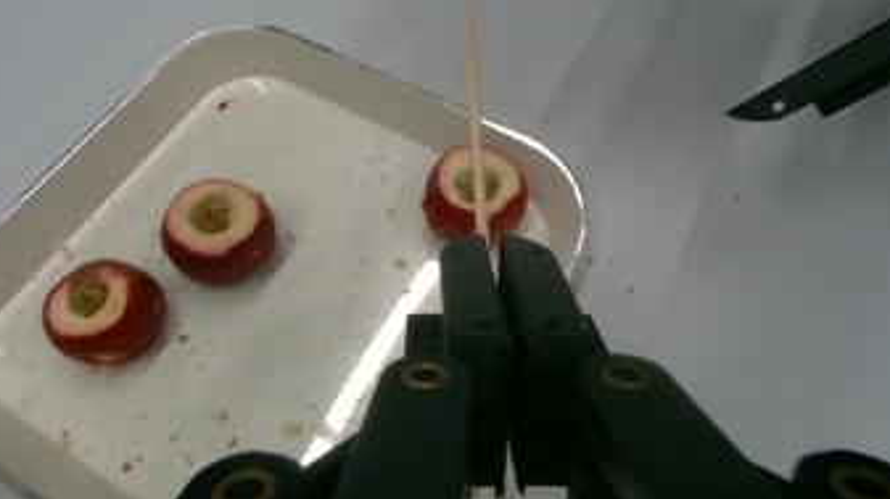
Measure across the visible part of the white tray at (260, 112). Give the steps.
Actual size ≈ 15.2 cm
Edges: (12, 485), (417, 91)
Apparent size = √((417 − 12)² + (485 − 91)²) = 565 px
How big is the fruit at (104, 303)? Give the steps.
Actual size ≈ 2.8 cm
Edges: (104, 260), (104, 363)
Apparent size = 363 − 260 = 103 px
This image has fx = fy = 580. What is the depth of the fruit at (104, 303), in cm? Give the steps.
Distance from the camera = focal length × actual size / apparent size = 580 × 2.8 / 103 = 15.8 cm
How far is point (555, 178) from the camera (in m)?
0.18
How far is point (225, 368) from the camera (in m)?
0.16
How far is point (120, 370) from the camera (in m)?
0.16
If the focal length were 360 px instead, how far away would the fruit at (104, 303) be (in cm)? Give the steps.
Distance from the camera = focal length × actual size / apparent size = 360 × 2.8 / 103 = 9.8 cm
